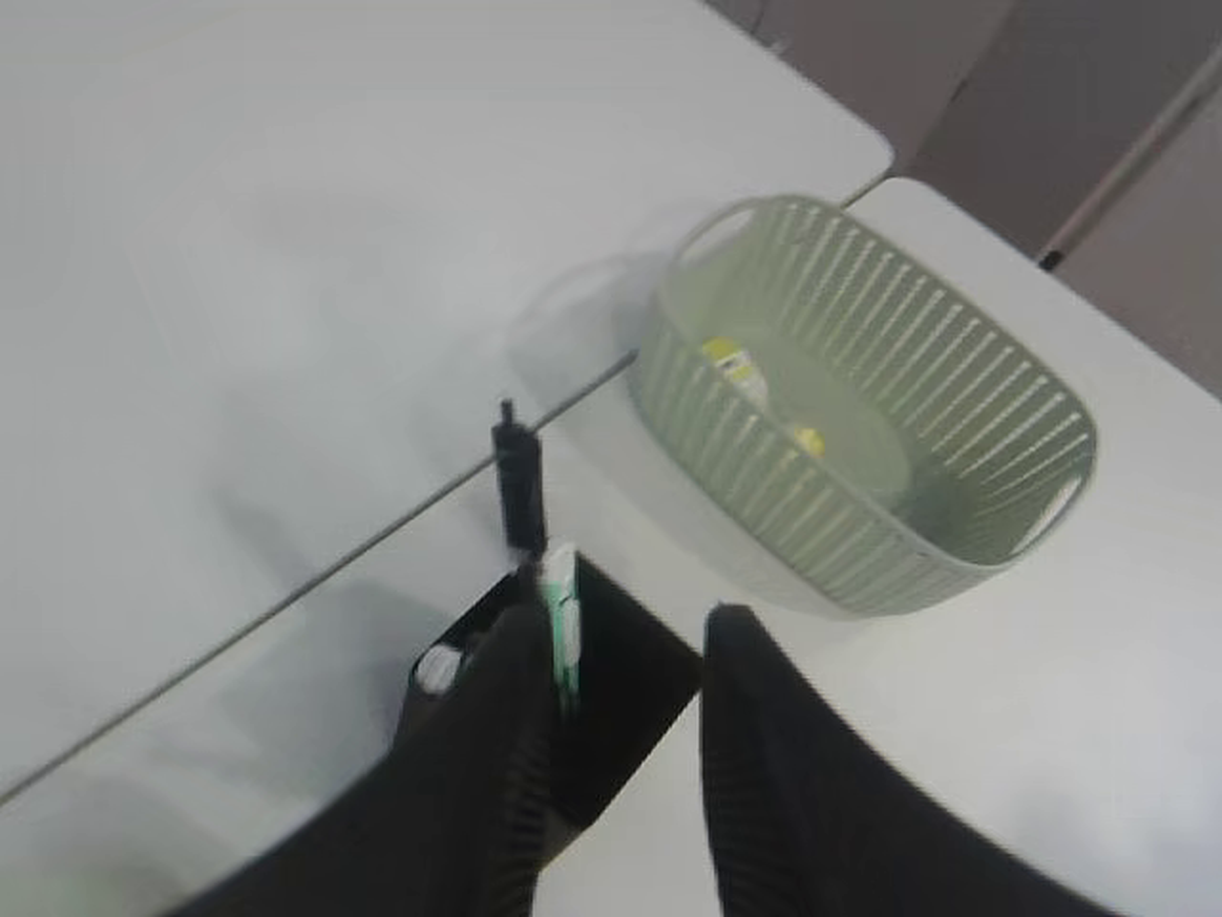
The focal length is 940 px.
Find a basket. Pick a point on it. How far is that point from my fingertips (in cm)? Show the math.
Where the fingertips would meet: pixel (629, 673), depth ~ 12.0 cm
Basket: pixel (951, 457), depth ~ 53.4 cm
Forward = object depth - fingertip depth = 53.4 - 12.0 = 41.4 cm
Right of the fingertips ~ 19.0 cm
Down from the fingertips ~ -1.4 cm
Distance = sqrt(forward**2 + right**2 + down**2) = sqrt(41.4**2 + 19.0**2 + (-1.4)**2) = 45.6 cm
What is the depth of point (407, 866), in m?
0.067
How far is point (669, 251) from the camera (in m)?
0.595
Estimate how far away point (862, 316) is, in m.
0.538
